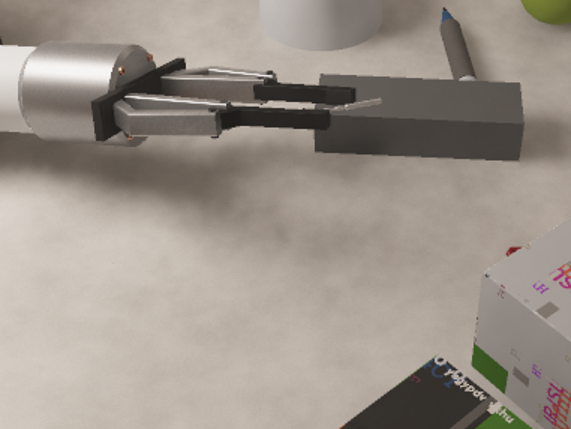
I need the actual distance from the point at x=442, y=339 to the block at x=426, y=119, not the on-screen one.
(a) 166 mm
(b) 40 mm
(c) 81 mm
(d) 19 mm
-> a
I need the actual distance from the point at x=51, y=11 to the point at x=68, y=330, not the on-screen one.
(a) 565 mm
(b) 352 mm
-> b
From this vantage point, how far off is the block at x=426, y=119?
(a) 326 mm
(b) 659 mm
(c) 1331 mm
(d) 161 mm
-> b
